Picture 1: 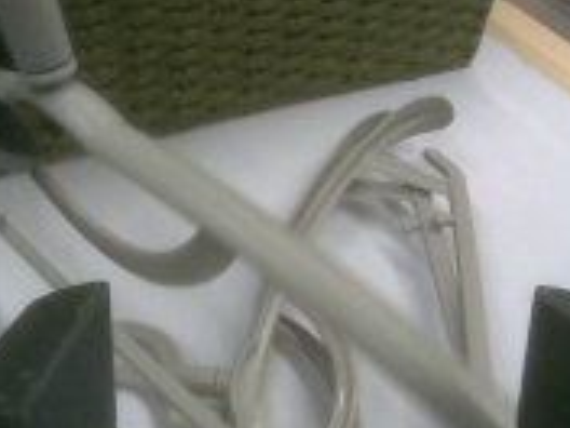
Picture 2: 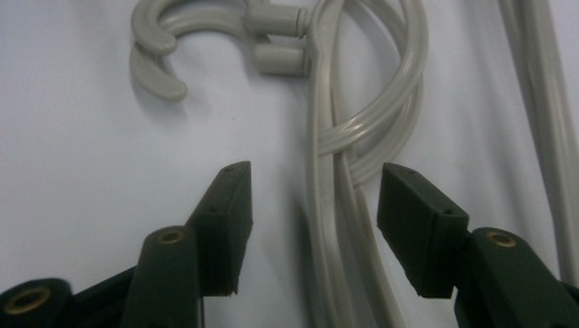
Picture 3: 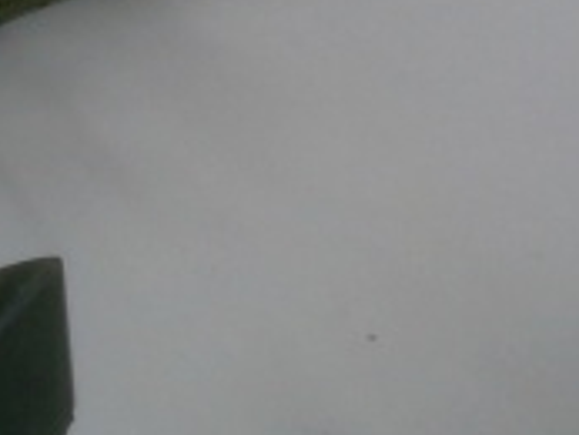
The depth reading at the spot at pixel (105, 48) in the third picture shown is 344 millimetres.
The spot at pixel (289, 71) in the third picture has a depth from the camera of 323 millimetres.
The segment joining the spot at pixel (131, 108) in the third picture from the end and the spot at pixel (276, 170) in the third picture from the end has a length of 90 millimetres.
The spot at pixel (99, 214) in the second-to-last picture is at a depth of 116 millimetres.
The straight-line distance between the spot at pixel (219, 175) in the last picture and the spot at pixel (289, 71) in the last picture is 71 millimetres.
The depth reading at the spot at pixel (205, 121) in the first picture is 436 millimetres.
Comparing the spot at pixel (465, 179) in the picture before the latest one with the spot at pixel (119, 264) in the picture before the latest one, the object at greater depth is the spot at pixel (465, 179) in the picture before the latest one.
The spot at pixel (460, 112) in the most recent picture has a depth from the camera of 298 millimetres.
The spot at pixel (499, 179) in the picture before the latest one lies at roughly 137 millimetres from the camera.
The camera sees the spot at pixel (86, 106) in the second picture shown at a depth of 131 millimetres.
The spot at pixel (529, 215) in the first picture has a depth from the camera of 416 millimetres.
